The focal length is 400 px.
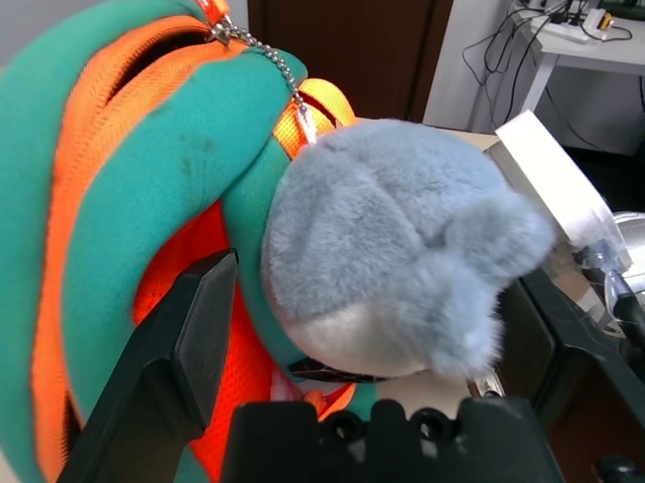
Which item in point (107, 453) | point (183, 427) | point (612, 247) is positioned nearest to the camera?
point (107, 453)

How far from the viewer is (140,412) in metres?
0.070

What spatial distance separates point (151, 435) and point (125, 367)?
14 millimetres

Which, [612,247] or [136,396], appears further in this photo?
[612,247]

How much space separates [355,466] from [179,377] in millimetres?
39

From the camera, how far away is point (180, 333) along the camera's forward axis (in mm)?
79

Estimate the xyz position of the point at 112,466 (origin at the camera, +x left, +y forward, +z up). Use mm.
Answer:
(33, 61, -35)

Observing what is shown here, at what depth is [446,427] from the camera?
62 millimetres

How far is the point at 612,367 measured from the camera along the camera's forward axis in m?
0.068

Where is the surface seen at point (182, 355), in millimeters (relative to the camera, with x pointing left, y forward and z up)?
(27, 78, -22)

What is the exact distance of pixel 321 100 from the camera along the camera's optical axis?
15.9 cm

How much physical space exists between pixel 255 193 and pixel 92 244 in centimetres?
4.8

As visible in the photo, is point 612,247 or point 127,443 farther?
point 612,247

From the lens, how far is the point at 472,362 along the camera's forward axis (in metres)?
0.084

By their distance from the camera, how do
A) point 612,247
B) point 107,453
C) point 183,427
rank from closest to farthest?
point 107,453 < point 183,427 < point 612,247

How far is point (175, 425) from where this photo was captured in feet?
0.272

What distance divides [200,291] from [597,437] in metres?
0.082

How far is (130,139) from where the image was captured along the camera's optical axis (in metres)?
0.104

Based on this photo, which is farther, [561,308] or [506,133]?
[506,133]

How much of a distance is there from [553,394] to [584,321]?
0.051 feet

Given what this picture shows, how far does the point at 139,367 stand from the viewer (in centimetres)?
7.2

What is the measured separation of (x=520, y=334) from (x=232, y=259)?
7.8 cm

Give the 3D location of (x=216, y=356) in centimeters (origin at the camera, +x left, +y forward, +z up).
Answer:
(2.6, 9.8, -2.8)
